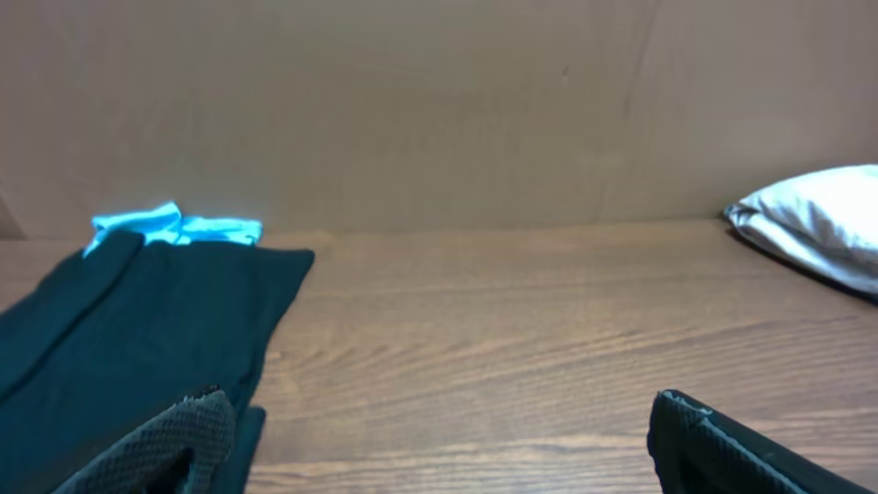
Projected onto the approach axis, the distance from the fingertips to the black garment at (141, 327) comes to 279 mm.
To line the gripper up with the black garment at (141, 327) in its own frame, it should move 289 mm to the left and 185 mm down.
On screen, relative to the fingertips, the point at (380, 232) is higher.
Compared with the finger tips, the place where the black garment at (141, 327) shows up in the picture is higher.
